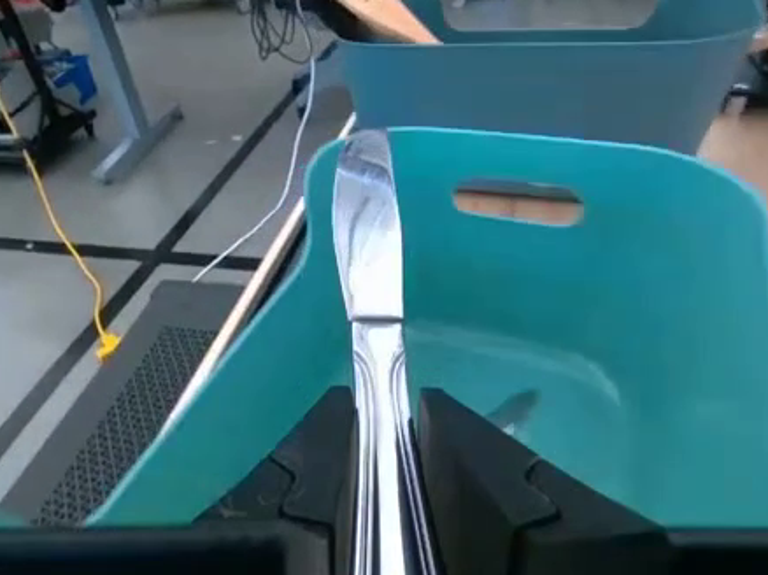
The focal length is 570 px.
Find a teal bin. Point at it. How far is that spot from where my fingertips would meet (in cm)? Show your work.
Where the fingertips would meet: at (388, 420), depth: about 11.0 cm
Teal bin: at (598, 85), depth: about 34.7 cm
Forward = object depth - fingertip depth = 34.7 - 11.0 = 23.7 cm
Right of the fingertips: about 15.2 cm
Down from the fingertips: about -16.5 cm
Distance = sqrt(forward^2 + right^2 + down^2) = sqrt(23.7^2 + 15.2^2 + (-16.5)^2) = 32.6 cm
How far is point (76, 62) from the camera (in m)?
3.06
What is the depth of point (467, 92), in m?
0.38
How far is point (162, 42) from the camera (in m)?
4.01
